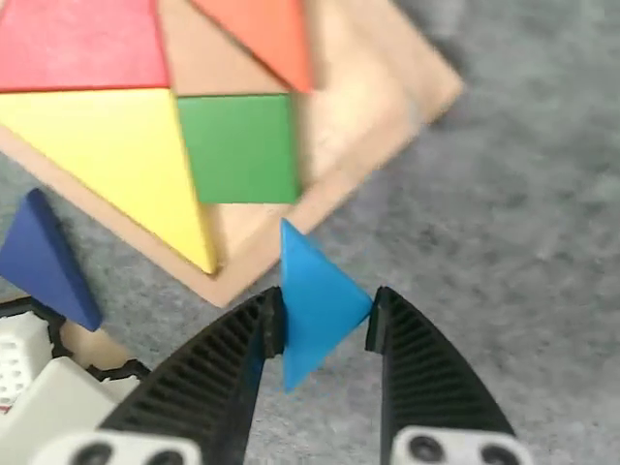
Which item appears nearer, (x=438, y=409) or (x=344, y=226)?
(x=438, y=409)

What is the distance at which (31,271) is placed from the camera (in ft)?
0.584

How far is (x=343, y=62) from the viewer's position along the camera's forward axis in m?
0.134

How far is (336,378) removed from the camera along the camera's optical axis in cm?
20.1

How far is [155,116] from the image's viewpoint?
139mm

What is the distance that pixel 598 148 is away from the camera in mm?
139

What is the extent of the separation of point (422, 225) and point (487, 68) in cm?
5.5

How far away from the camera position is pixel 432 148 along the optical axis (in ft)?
0.474

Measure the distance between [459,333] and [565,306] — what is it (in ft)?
0.134

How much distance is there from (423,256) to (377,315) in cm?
5.6

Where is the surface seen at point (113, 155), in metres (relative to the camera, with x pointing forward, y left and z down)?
(0.147, 0.069, -0.026)

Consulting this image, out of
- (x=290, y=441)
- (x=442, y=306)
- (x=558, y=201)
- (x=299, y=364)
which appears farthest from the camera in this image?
(x=290, y=441)

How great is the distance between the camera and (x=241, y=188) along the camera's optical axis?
0.481 ft

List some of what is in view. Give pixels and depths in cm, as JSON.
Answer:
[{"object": "square wooden tray", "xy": [426, 81], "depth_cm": 12.8}, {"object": "green square", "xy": [237, 145], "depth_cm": 13.9}]

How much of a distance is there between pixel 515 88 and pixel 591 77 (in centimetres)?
2.1

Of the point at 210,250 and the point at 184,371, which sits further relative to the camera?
the point at 210,250

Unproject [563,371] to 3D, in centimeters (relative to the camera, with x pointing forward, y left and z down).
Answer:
(18.5, -10.3, 5.9)

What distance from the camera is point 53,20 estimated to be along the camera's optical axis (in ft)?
0.418
